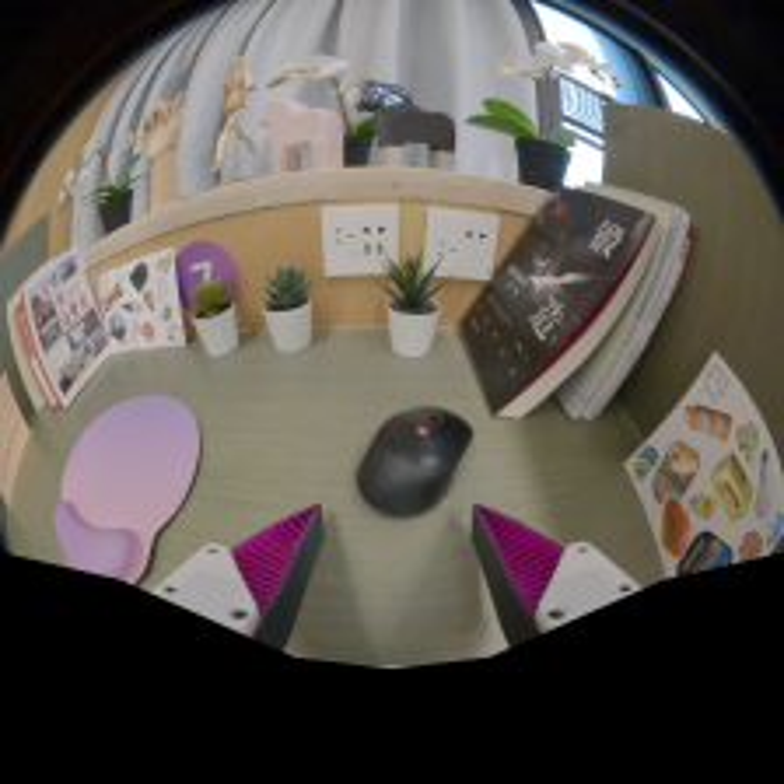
depth reading for the black mouse @ (411,460): 8 inches
the black mouse @ (411,460) grip opening: 2 inches
